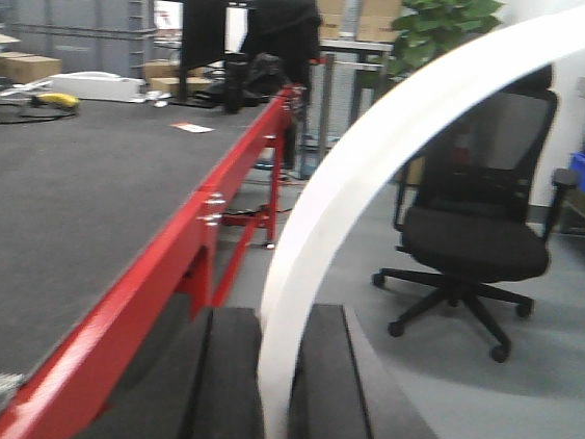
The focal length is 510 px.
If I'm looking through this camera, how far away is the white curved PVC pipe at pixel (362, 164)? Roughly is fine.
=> 9 cm.
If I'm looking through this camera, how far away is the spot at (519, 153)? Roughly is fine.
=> 208 cm.
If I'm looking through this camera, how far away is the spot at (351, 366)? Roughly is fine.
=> 9 cm.
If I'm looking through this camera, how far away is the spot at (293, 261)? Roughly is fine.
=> 9 cm.
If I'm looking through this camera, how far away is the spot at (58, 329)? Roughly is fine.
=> 61 cm.
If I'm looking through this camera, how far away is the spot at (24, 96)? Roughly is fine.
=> 182 cm.
